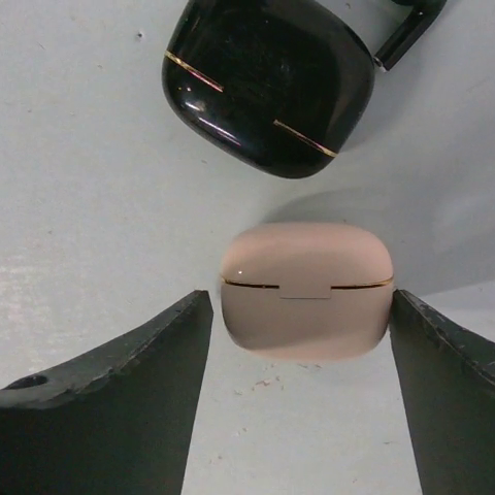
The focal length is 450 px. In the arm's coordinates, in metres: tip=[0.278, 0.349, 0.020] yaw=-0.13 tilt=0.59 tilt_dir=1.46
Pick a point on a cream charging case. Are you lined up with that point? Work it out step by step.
Cream charging case: at (307, 272)
Going straight down, the gripper lands at: (299, 300)
Error right in the picture: about 0.003 m
Error up in the picture: about 0.016 m
Picture right, in the arm's axes = (cos(yaw), sin(yaw)) = (cos(-0.13), sin(-0.13)) = (0.992, -0.130)
Picture up, in the arm's axes = (-sin(yaw), cos(yaw)) = (0.130, 0.992)
Move = error right * picture right + error up * picture up = 0.003 * (0.992, -0.130) + 0.016 * (0.130, 0.992) = (0.005, 0.015) m
Target = tip + move = (0.278, 0.349) + (0.005, 0.015) = (0.283, 0.364) m
Length of the move = sqrt(0.005^2 + 0.015^2) = 0.016 m
Lined up (within 0.02 m)? 0.016 < 0.02, so yes
